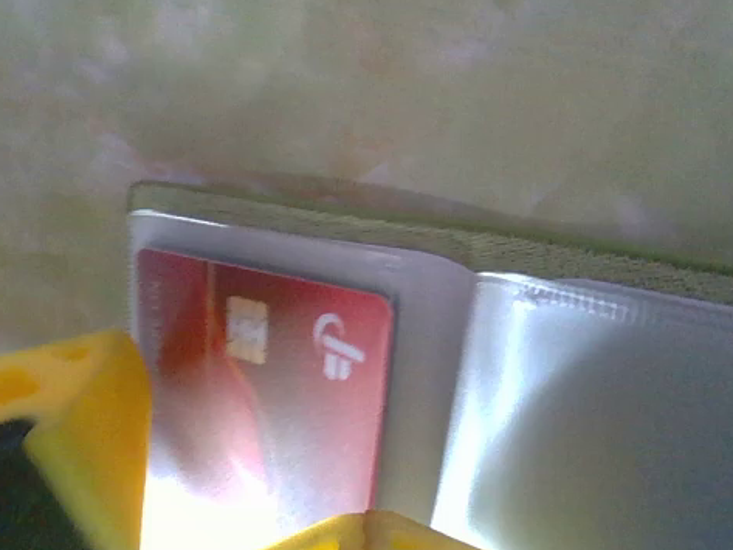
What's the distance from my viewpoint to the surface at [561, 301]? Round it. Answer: 0.09 metres.
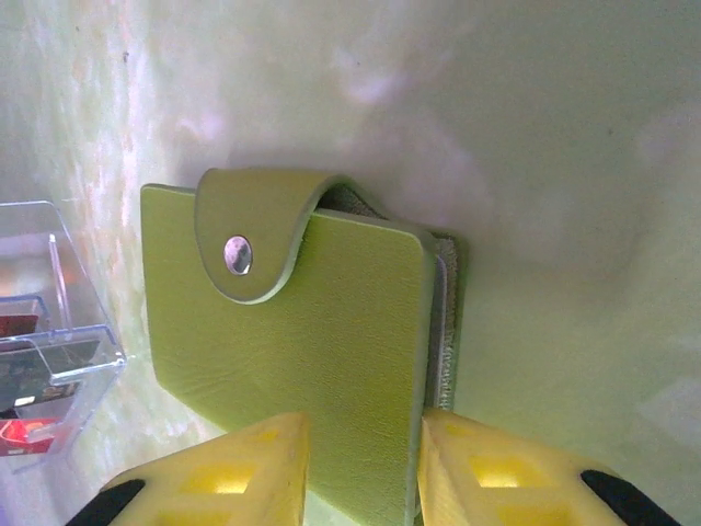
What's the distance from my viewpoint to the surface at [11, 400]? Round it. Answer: 0.24 metres.
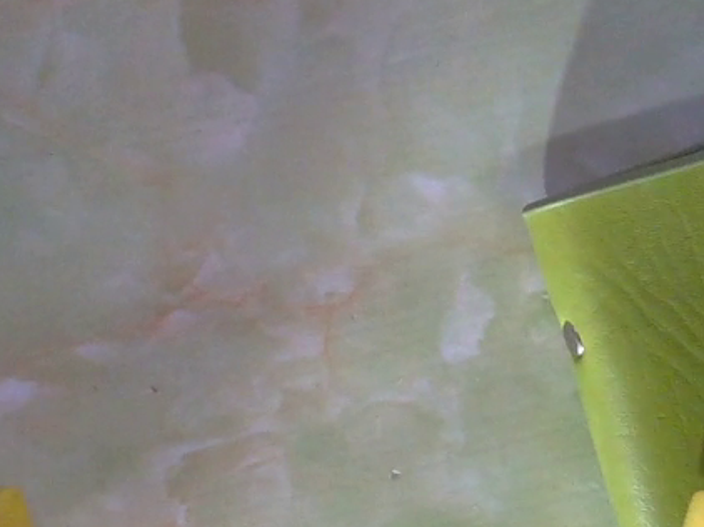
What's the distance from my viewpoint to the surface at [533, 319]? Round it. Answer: 0.11 metres.
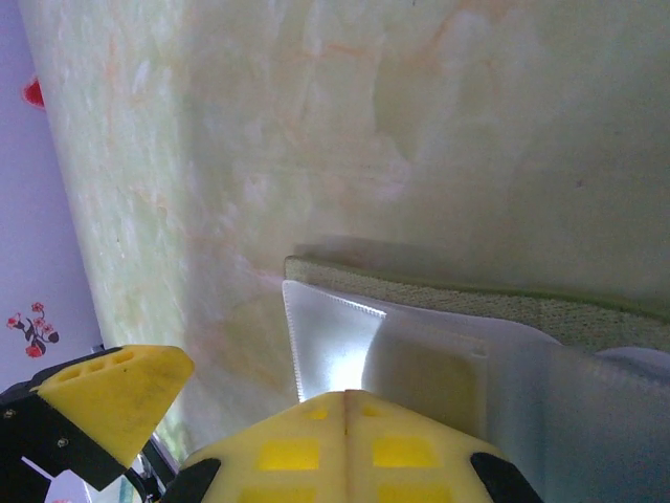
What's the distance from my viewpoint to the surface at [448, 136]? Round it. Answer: 0.08 metres.
